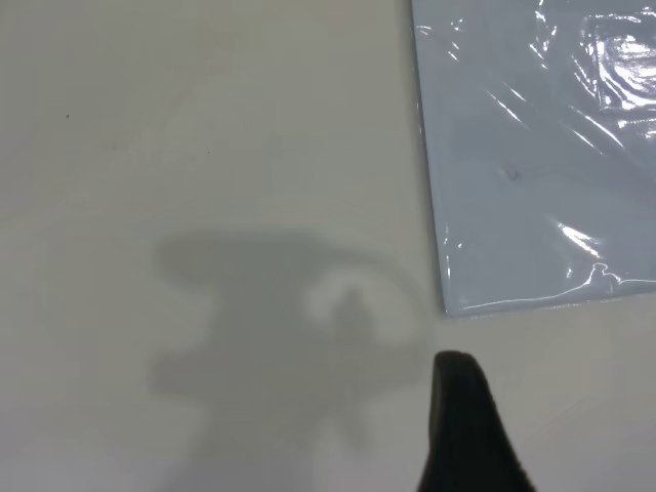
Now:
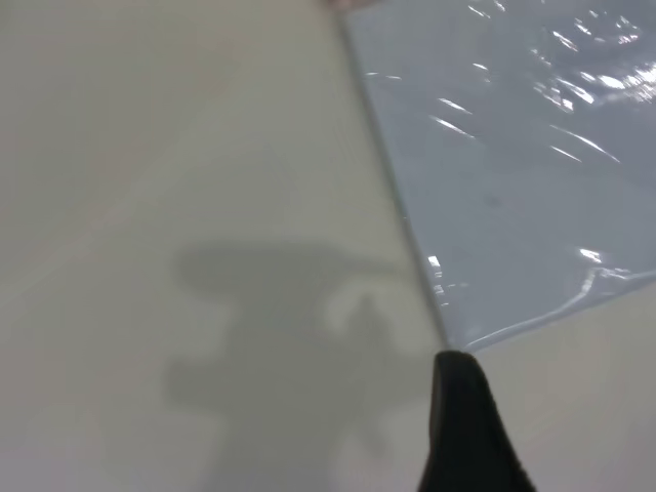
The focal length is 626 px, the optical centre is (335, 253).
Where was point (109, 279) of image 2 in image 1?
[129, 239]
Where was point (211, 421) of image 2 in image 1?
[216, 388]
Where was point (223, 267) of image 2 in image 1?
[242, 238]
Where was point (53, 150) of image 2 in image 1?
[86, 106]
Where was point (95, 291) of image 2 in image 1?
[115, 250]
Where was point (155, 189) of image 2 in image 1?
[183, 155]
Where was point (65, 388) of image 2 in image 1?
[75, 342]
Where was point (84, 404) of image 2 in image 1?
[93, 359]
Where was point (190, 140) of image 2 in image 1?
[221, 111]
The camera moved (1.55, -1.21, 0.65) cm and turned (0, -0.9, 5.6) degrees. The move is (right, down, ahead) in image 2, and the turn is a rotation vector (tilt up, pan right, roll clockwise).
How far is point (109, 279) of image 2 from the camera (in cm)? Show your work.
In image 1: (129, 239)
Lens distortion: small
Corrected for the turn = (129, 239) rotated by (0, 0.9, -5.6) degrees = (139, 259)
Disparity in x = 139 - 109 = 30 px
Pixels from centre = 139 - 335 = -196 px
Depth = (focal length · move right - pixels from centre · move ahead) / disparity = (626 · 1.55 - (-196) · 0.65) / 30 = (970.3 - (-127.4)) / 30 = 1097.7 / 30 = 36.6 cm
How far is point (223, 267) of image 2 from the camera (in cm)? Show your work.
In image 1: (242, 238)
Lens distortion: small
Corrected for the turn = (242, 238) rotated by (0, 0.9, -5.6) degrees = (251, 247)
Disparity in x = 251 - 223 = 28 px
Pixels from centre = 251 - 335 = -84 px
Depth = (focal length · move right - pixels from centre · move ahead) / disparity = (626 · 1.55 - (-84) · 0.65) / 28 = (970.3 - (-54.6)) / 28 = 1024.9 / 28 = 36.6 cm
